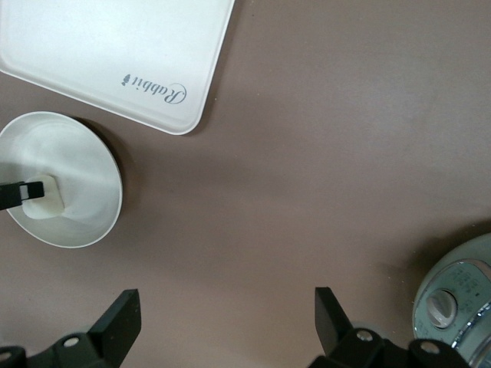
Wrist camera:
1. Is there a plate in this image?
Yes.
